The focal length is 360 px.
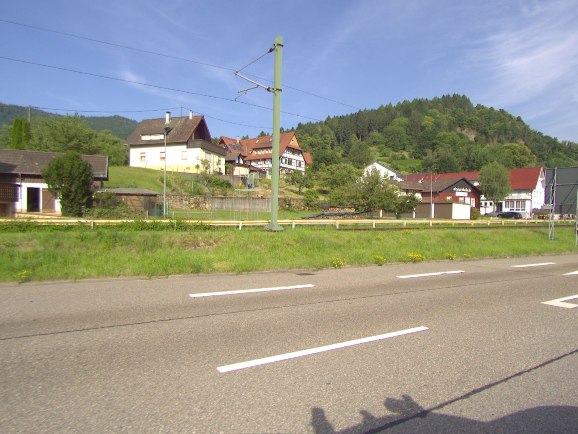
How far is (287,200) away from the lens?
163 feet

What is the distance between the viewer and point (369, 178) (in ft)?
136

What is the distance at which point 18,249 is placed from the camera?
7866 millimetres

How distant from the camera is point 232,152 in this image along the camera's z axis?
7099 cm

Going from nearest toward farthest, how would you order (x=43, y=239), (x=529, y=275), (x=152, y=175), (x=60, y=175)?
1. (x=43, y=239)
2. (x=529, y=275)
3. (x=60, y=175)
4. (x=152, y=175)

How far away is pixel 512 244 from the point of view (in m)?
17.8

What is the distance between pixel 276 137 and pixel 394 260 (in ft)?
20.2

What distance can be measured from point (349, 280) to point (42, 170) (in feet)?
89.3

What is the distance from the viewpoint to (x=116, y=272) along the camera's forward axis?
7.72 metres

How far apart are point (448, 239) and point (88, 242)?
15.0 metres

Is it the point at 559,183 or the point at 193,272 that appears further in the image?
the point at 559,183

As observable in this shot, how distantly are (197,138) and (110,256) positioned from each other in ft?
166

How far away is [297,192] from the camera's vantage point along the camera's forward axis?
56.6m

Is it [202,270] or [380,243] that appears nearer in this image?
[202,270]

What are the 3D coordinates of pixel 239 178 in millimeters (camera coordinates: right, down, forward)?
(-7416, -5534, 52755)

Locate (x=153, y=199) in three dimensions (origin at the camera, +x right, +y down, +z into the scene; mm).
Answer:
(-11984, -1452, 31033)

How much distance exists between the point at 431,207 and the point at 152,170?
3978cm

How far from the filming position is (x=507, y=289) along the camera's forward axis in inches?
297

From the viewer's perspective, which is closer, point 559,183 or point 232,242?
point 232,242

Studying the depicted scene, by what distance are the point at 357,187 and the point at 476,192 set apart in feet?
151

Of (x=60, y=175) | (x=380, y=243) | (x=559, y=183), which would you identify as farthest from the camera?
(x=60, y=175)

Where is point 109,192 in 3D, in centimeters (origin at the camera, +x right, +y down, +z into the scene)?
(-1500, -197, 2920)

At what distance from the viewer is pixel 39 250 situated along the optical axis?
8.13m
